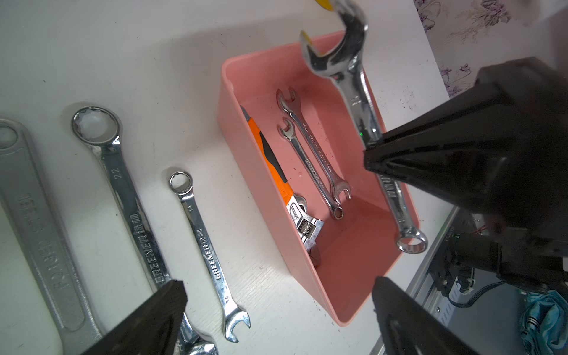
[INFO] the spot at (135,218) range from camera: 18cm
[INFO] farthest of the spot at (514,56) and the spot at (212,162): The spot at (514,56)
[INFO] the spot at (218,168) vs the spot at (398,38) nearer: The spot at (218,168)
